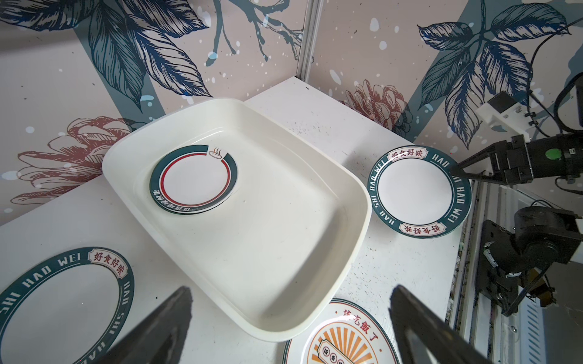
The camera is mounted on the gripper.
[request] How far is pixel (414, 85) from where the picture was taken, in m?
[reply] 0.64 meters
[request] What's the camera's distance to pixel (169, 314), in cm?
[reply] 8 centimeters
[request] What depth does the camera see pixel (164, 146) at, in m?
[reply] 0.47 meters
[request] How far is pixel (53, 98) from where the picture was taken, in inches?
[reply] 14 inches
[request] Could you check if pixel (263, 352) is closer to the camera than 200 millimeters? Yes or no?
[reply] no
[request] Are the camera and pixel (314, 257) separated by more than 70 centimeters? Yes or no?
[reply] no
